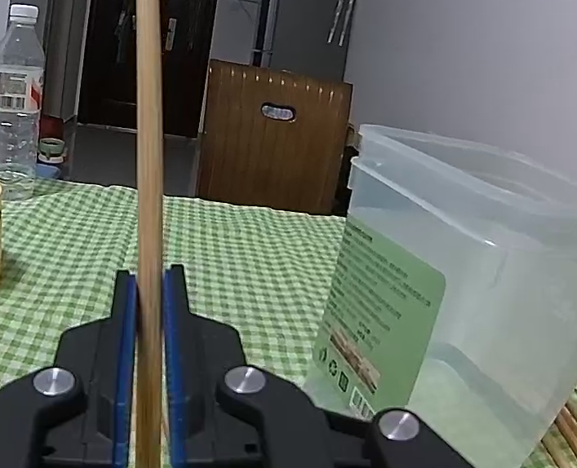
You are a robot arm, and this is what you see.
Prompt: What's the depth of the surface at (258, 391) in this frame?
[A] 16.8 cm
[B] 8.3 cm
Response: [B]

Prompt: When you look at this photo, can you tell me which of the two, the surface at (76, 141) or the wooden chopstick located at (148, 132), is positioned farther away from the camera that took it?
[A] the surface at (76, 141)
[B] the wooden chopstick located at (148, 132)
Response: [A]

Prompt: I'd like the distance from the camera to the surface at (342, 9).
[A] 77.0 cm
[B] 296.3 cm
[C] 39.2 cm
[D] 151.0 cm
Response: [B]

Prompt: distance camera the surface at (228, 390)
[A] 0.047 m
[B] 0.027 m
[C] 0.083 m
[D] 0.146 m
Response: [C]

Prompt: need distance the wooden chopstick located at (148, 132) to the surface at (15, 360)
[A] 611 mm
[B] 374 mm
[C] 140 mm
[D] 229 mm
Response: [D]

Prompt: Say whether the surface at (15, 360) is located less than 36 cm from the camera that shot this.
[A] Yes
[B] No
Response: [A]

